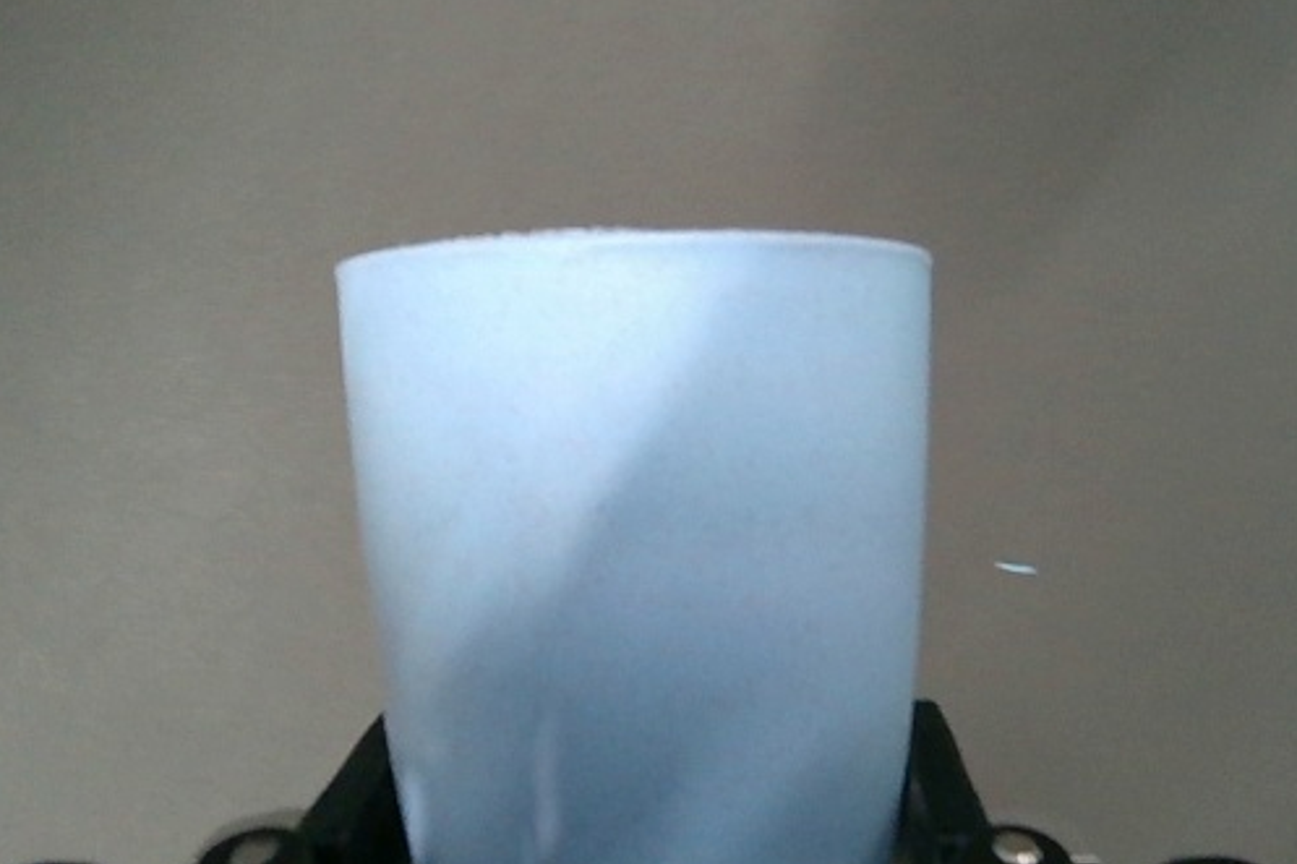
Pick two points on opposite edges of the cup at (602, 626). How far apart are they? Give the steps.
Real size ≈ 6.9 cm
Edges: (379, 626), (917, 626)
Apparent size = 917 - 379 = 538 px
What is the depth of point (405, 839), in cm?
13.5
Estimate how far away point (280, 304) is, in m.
0.365
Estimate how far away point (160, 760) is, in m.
0.410
